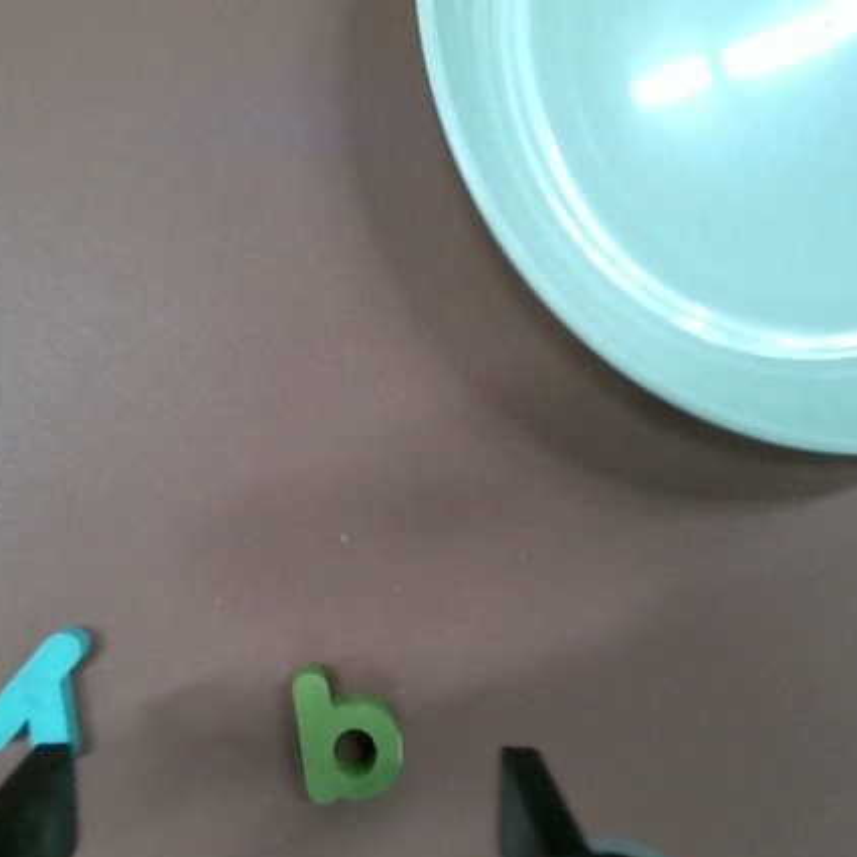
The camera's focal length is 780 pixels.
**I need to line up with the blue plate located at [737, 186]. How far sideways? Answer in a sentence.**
With respect to the gripper tips, the lateral displacement of the blue plate is 10.1 centimetres to the right.

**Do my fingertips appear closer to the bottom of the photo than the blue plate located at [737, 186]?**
Yes.

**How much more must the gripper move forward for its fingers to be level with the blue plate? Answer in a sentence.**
Moving straight along its axis, the tool tip reaches the level of the blue plate after 2.9 centimetres.

